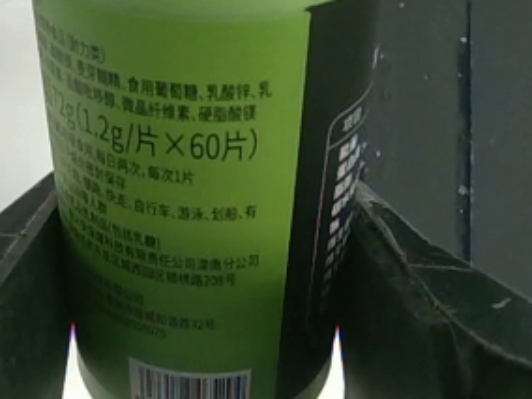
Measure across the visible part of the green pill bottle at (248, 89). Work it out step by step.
True size ≈ 4.3 cm
Endpoints: (45, 89), (368, 89)
Size in the image = 368 - 45 = 323 px
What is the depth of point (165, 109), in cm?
8.7
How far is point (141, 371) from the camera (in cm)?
11.2
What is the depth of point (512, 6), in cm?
41.7
